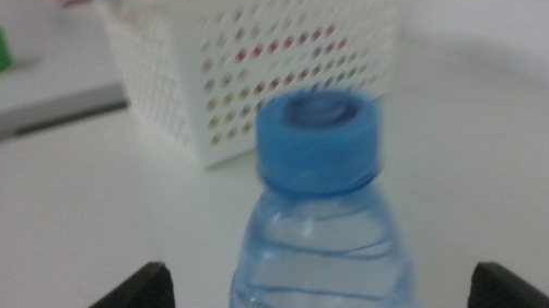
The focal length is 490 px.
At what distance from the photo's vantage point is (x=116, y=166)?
463mm

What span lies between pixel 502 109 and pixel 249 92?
0.254 m

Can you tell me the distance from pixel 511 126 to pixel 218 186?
27.6cm

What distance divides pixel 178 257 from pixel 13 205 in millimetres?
171

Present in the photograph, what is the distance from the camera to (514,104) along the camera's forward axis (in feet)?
1.625

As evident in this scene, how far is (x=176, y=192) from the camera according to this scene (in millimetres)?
414

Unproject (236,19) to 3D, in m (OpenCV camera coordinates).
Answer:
(-0.029, -0.106, 0.392)

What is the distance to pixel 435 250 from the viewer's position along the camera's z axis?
320 mm

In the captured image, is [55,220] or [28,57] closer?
[55,220]

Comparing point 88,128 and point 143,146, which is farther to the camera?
point 88,128

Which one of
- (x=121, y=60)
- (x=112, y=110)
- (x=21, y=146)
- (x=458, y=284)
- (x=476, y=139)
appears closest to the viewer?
(x=458, y=284)

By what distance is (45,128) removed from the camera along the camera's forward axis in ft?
1.925

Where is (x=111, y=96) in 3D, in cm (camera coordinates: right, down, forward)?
(-19.6, -6.9, 60.8)

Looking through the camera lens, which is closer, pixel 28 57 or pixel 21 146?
pixel 21 146

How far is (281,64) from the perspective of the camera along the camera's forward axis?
44.3 cm

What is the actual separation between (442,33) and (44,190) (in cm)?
51.4

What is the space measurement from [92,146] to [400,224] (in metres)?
0.318

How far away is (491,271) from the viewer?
0.345 ft

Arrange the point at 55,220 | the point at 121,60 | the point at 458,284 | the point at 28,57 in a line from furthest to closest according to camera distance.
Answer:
the point at 28,57
the point at 121,60
the point at 55,220
the point at 458,284

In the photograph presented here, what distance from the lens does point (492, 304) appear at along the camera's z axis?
0.334ft

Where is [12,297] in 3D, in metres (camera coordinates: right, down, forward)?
(-0.166, 0.091, 0.321)

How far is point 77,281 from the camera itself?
1.079 ft

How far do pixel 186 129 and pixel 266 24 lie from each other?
110mm
